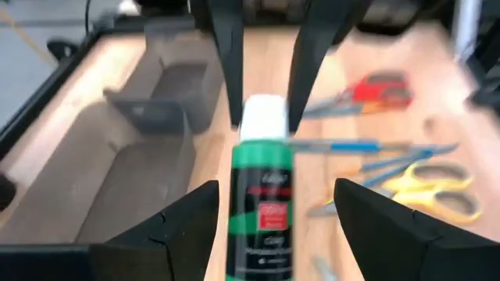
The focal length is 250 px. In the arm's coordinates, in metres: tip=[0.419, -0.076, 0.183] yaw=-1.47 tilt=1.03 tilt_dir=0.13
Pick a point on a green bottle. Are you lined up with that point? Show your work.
Green bottle: at (261, 203)
Going straight down, the gripper lands at: (275, 190)
Error right in the image ≈ -0.007 m
Error up in the image ≈ -0.005 m
Image right, in the arm's axes = (cos(yaw), sin(yaw)) = (cos(-1.47), sin(-1.47)) = (0.101, -0.995)
Image up, in the arm's axes = (-sin(yaw), cos(yaw)) = (0.995, 0.101)
Move = error right × image right + error up × image up = -0.007 × (0.101, -0.995) + (-0.005) × (0.995, 0.101) = (-0.006, 0.006) m
Target = tip + move = (0.419, -0.076) + (-0.006, 0.006) = (0.413, -0.070) m
Length of the move = √((-0.006)² + 0.006²) = 0.008 m
Lined up (within 0.02 m)? 0.008 < 0.02, so yes
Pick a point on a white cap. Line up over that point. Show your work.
White cap: at (264, 121)
Going straight down, the gripper lands at: (275, 190)
Error right in the image ≈ -0.004 m
Error up in the image ≈ 0.034 m
Image right, in the arm's axes = (cos(yaw), sin(yaw)) = (cos(-1.47), sin(-1.47)) = (0.101, -0.995)
Image up, in the arm's axes = (-sin(yaw), cos(yaw)) = (0.995, 0.101)
Move = error right × image right + error up × image up = -0.004 × (0.101, -0.995) + 0.034 × (0.995, 0.101) = (0.033, 0.007) m
Target = tip + move = (0.419, -0.076) + (0.033, 0.007) = (0.452, -0.069) m
Length of the move = √(0.033² + 0.007²) = 0.034 m
Lined up before the move (within 0.02 m)? 0.034 ≥ 0.02, so no
